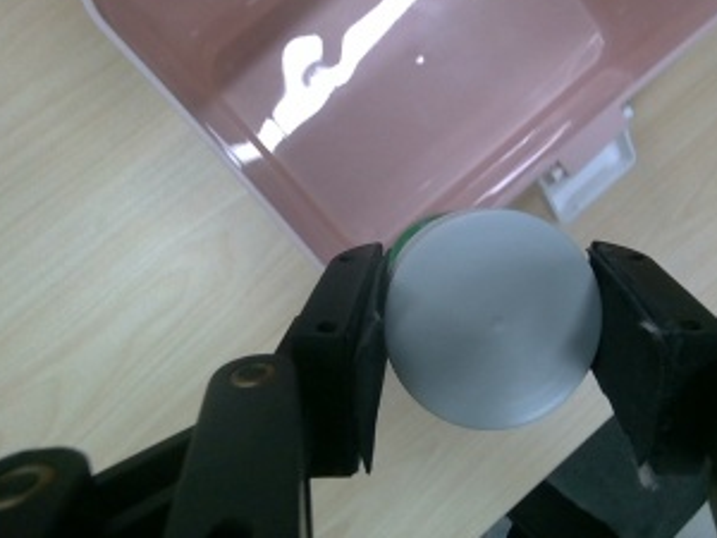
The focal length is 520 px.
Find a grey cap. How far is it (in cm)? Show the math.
Location: (488, 316)
Edge pixels: (385, 319), (601, 319)
Apparent size = 601 - 385 = 216 px
True size: about 3.8 cm
Distance = focal length * true size / apparent size = 520 * 3.8 / 216 = 9.1 cm
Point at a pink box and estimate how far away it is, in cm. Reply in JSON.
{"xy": [433, 72], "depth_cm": 30.7}
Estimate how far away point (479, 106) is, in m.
0.314
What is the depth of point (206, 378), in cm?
30.4
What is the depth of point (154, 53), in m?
0.202
